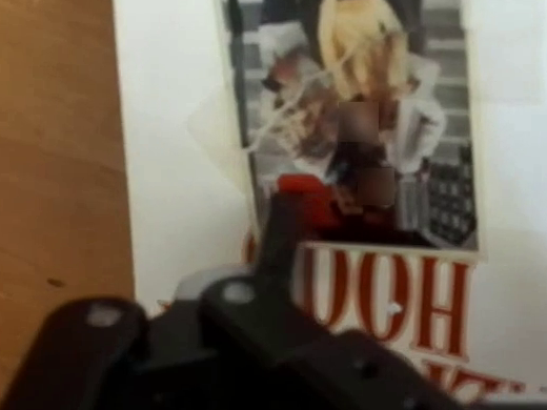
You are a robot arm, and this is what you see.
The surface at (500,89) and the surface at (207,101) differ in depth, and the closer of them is the surface at (500,89).
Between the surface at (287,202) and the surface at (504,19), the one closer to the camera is the surface at (504,19).
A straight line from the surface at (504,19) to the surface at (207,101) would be 6 cm long.
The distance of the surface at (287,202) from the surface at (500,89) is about 5 cm.
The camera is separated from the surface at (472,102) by 14 cm.
